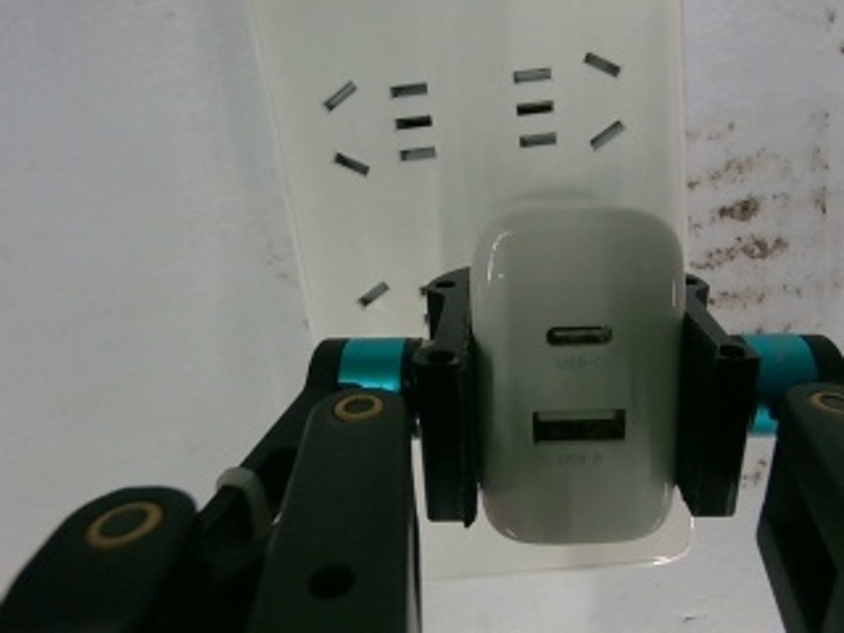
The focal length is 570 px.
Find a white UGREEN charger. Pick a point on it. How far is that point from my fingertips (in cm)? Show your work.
Where the fingertips would meet: pixel (550, 359), depth ≈ 11.2 cm
White UGREEN charger: pixel (578, 278), depth ≈ 9.0 cm
Ahead = object depth − fingertip depth = 9.0 − 11.2 = -2.2 cm
Right of the fingertips ≈ 0.3 cm
Down from the fingertips ≈ -1.4 cm
Distance = √(ahead² + right² + down²) = √((-2.2)² + 0.3² + (-1.4)²) = 2.6 cm
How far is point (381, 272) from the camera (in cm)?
12.6
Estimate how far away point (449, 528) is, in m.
0.141
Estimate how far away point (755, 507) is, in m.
0.170
